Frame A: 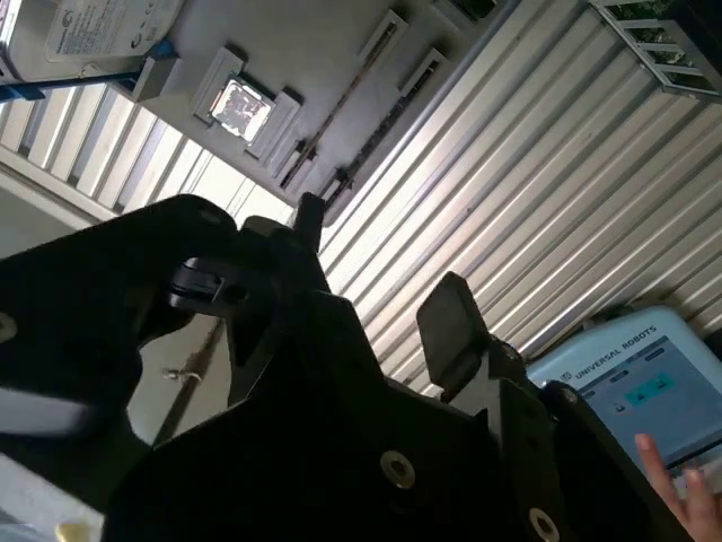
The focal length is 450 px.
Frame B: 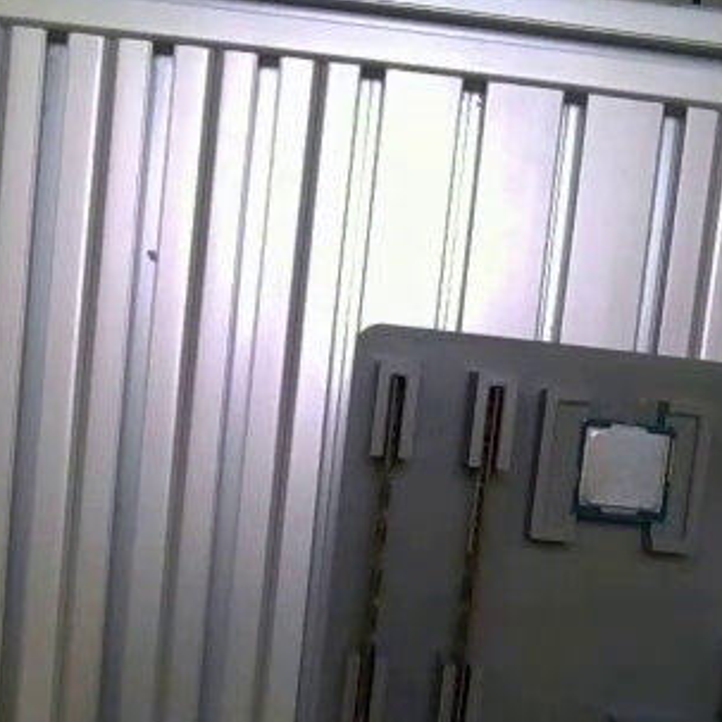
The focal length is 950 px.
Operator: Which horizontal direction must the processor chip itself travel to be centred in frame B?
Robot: Left
